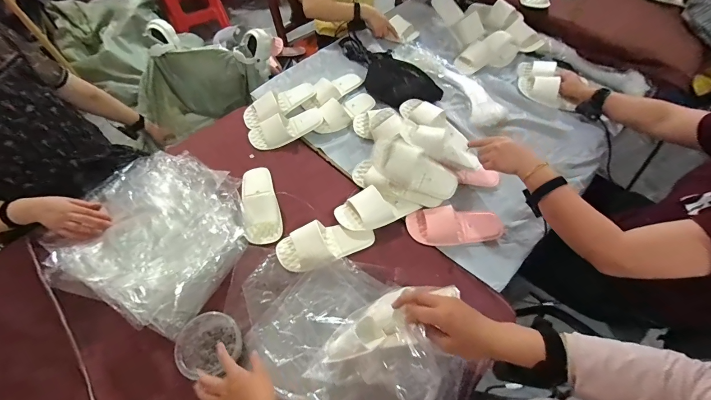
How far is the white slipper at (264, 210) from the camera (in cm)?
82.2
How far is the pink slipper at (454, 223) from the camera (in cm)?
81.0
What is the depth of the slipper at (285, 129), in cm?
96.1
